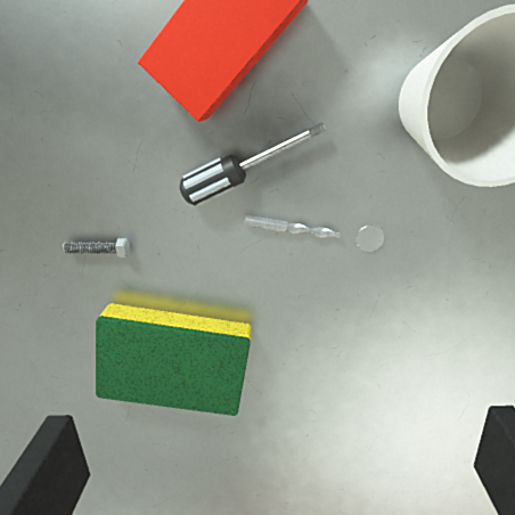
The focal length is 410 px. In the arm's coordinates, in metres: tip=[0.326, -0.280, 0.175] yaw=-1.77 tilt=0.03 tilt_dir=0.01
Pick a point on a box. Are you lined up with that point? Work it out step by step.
Box: at (214, 48)
Going straight down, the gripper lands at: (278, 223)
Error right in the picture ≈ -0.032 m
Error up in the picture ≈ 0.105 m
Picture right, in the arm's axes = (cos(yaw), sin(yaw)) = (cos(-1.77), sin(-1.77)) = (-0.198, -0.980)
Picture up, in the arm's axes = (-sin(yaw), cos(yaw)) = (0.980, -0.198)
Move = error right * picture right + error up * picture up = -0.032 * (-0.198, -0.980) + 0.105 * (0.980, -0.198) = (0.109, 0.011) m
Target = tip + move = (0.326, -0.280) + (0.109, 0.011) = (0.435, -0.269) m
Length of the move = sqrt(0.109^2 + 0.011^2) = 0.110 m
Lined up (within 0.02 m)? 0.110 >= 0.02, so no
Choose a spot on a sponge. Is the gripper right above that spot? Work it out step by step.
Sponge: at (171, 359)
Going straight down, the gripper lands at: (278, 223)
Error right in the picture ≈ -0.082 m
Error up in the picture ≈ -0.097 m
Picture right, in the arm's axes = (cos(yaw), sin(yaw)) = (cos(-1.77), sin(-1.77)) = (-0.198, -0.980)
Picture up, in the arm's axes = (-sin(yaw), cos(yaw)) = (0.980, -0.198)
Move = error right * picture right + error up * picture up = -0.082 * (-0.198, -0.980) + (-0.097) * (0.980, -0.198) = (-0.079, 0.100) m
Target = tip + move = (0.326, -0.280) + (-0.079, 0.100) = (0.247, -0.180) m
Length of the move = sqrt((-0.079)^2 + 0.100^2) = 0.127 m
Lined up (within 0.02 m)? 0.127 >= 0.02, so no
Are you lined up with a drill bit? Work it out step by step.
Drill bit: at (287, 227)
Going straight down, the gripper lands at: (278, 223)
Error right in the picture ≈ 0.006 m
Error up in the picture ≈ -0.003 m
Picture right, in the arm's axes = (cos(yaw), sin(yaw)) = (cos(-1.77), sin(-1.77)) = (-0.198, -0.980)
Picture up, in the arm's axes = (-sin(yaw), cos(yaw)) = (0.980, -0.198)
Move = error right * picture right + error up * picture up = 0.006 * (-0.198, -0.980) + (-0.003) * (0.980, -0.198) = (-0.004, -0.005) m
Target = tip + move = (0.326, -0.280) + (-0.004, -0.005) = (0.322, -0.285) m
Length of the move = sqrt((-0.004)^2 + (-0.005)^2) = 0.006 m
Lined up (within 0.02 m)? 0.006 < 0.02, so yes
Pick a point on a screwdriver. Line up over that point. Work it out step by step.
Screwdriver: at (231, 170)
Going straight down, the gripper lands at: (278, 223)
Error right in the picture ≈ -0.029 m
Error up in the picture ≈ 0.039 m
Picture right, in the arm's axes = (cos(yaw), sin(yaw)) = (cos(-1.77), sin(-1.77)) = (-0.198, -0.980)
Picture up, in the arm's axes = (-sin(yaw), cos(yaw)) = (0.980, -0.198)
Move = error right * picture right + error up * picture up = -0.029 * (-0.198, -0.980) + 0.039 * (0.980, -0.198) = (0.044, 0.021) m
Target = tip + move = (0.326, -0.280) + (0.044, 0.021) = (0.370, -0.259) m
Length of the move = sqrt(0.044^2 + 0.021^2) = 0.049 m
Lined up before the move (within 0.02 m)? 0.049 >= 0.02, so no
